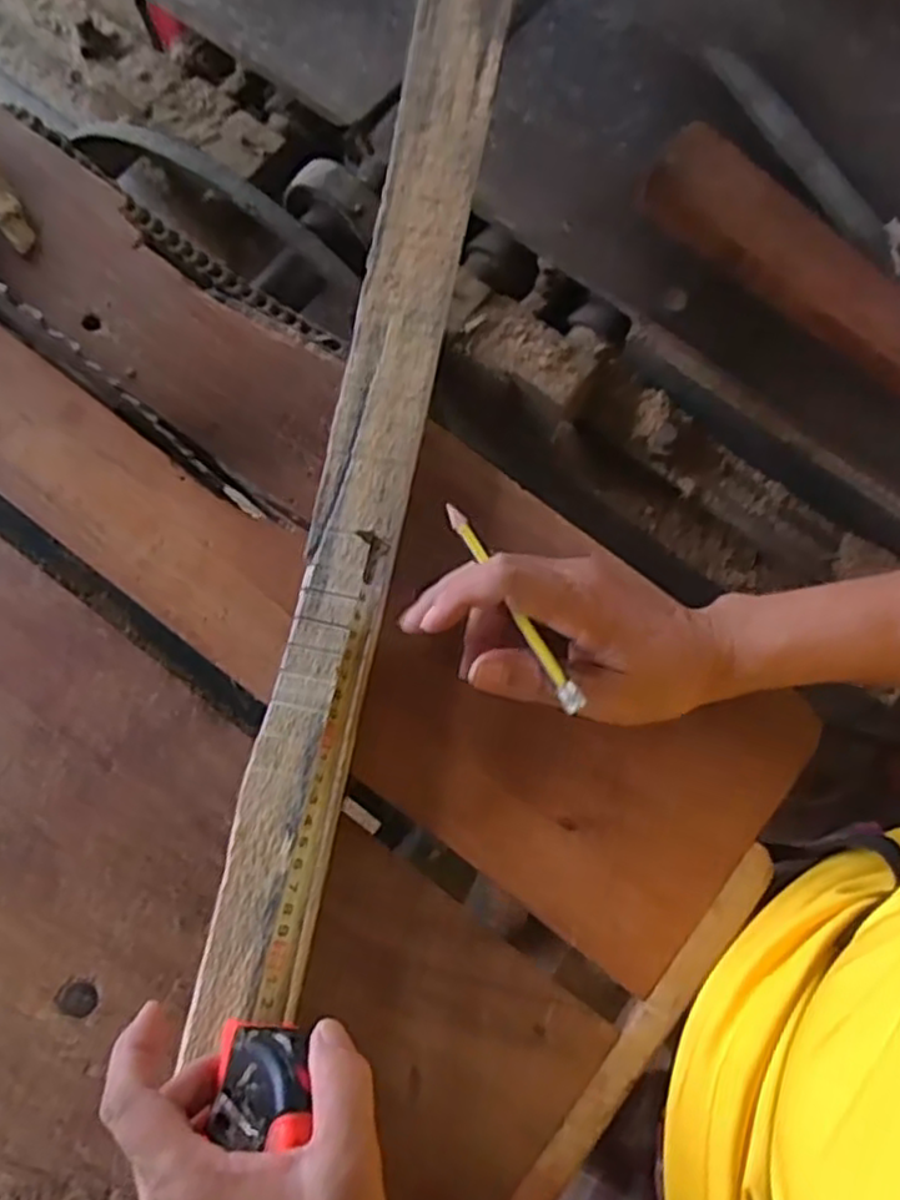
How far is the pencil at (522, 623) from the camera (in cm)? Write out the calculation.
Opposite edges: (451, 505), (580, 712)
Real span parallel to the image plane: about 10.5 cm
Span in the image = sqrt((580 - 451)^2 + (712 - 505)^2) = 244 px
Focal length: about 820 px
Depth = focal length * real span / span in the image = 820 * 10.5 / 244 = 35.3 cm
